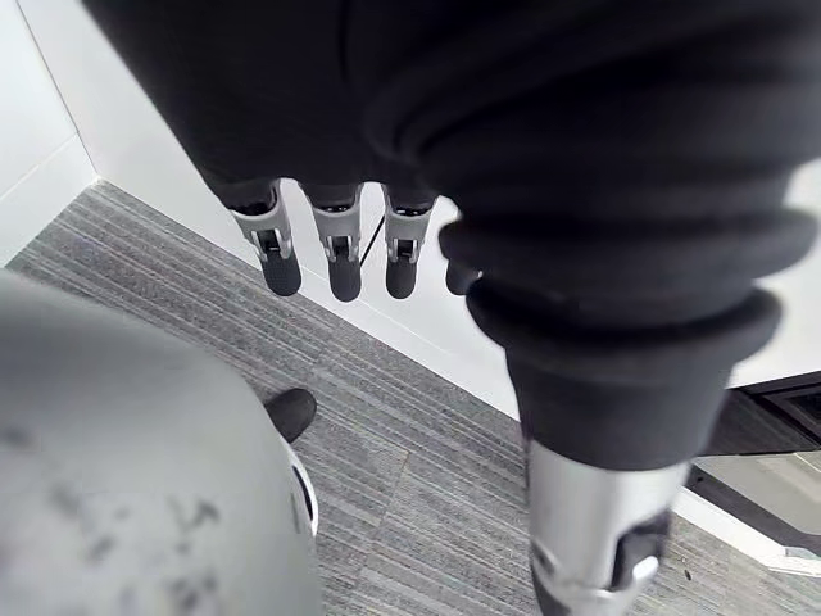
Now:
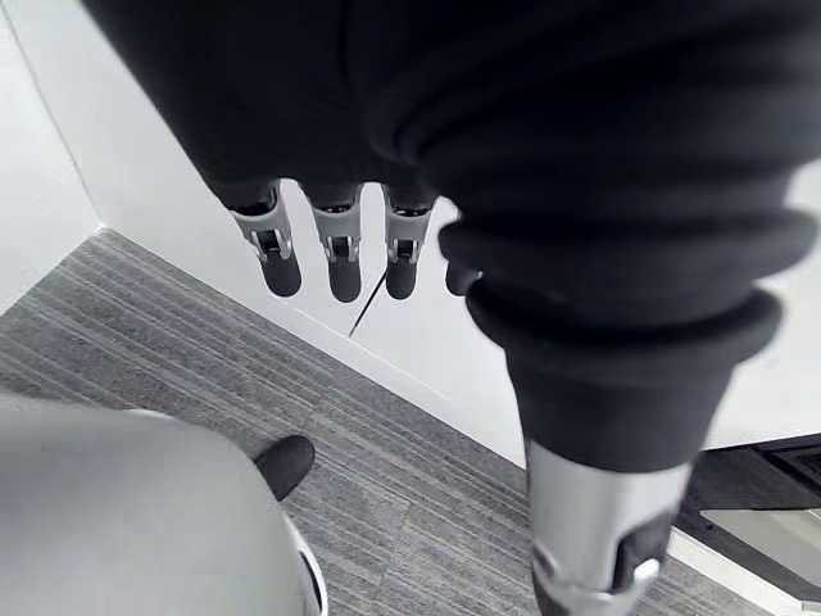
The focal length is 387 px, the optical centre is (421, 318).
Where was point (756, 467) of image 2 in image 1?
[744, 411]
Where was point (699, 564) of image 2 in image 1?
[688, 512]
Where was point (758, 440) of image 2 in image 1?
[748, 383]
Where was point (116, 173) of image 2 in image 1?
[108, 121]
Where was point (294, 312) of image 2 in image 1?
hidden
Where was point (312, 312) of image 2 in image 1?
[310, 266]
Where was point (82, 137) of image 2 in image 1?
[73, 83]
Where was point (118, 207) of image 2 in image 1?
[112, 157]
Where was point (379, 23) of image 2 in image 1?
on the gripper
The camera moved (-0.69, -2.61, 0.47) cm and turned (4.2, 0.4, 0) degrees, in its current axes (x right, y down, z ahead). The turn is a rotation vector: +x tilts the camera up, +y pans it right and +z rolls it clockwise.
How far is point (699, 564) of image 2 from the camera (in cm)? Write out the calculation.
Same point in image 1: (688, 512)
Lens distortion: small
With the camera's turn undone = (688, 512) rotated by (-4.2, -0.4, 0) degrees = (695, 548)
Parallax in y = 548 - 564 = -16 px
Pixels from centre = 548 - 318 = 230 px
Depth = (focal length × move down - pixels from centre × move ahead) / parallax = (387 × (-2.61) - 230 × 0.47) / (-16) = (-1010.07 - 108.1) / (-16) = -1118.17 / (-16) = 69.9 cm
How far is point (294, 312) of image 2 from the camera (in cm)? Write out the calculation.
Same point in image 1: hidden, so can't triangulate
Depth by eye ≈ 59.5 cm
